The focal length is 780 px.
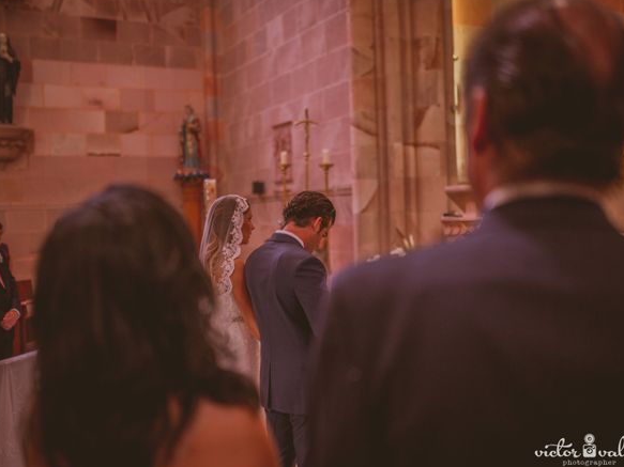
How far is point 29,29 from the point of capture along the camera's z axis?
10.2 m

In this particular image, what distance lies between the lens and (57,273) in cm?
113

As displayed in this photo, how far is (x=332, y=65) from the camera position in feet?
26.9

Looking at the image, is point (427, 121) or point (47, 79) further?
point (47, 79)

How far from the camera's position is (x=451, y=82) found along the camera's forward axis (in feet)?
25.4

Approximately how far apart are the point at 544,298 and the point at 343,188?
23.2 ft

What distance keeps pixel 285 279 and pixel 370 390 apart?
89.8 inches

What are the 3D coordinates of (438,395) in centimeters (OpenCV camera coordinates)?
(15, 19, 92)

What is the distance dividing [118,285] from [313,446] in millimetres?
358

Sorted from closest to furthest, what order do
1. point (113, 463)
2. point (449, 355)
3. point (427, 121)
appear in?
point (449, 355) < point (113, 463) < point (427, 121)

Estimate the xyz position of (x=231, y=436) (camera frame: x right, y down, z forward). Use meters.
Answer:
(-0.12, 0.29, 1.12)

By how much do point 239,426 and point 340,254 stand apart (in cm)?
693

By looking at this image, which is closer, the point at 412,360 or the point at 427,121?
the point at 412,360

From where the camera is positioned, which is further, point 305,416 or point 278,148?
point 278,148

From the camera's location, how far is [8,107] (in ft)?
32.2

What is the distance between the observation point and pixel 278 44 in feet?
31.3

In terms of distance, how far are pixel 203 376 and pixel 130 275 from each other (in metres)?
0.18

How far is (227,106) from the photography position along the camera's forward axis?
11.3 meters

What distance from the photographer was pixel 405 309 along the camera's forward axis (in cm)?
93

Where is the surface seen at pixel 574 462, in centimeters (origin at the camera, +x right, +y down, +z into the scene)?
(31, 27, 93)

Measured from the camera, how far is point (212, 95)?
11336 mm

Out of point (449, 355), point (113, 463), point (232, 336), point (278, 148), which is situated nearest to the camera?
point (449, 355)

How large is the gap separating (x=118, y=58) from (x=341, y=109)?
416cm
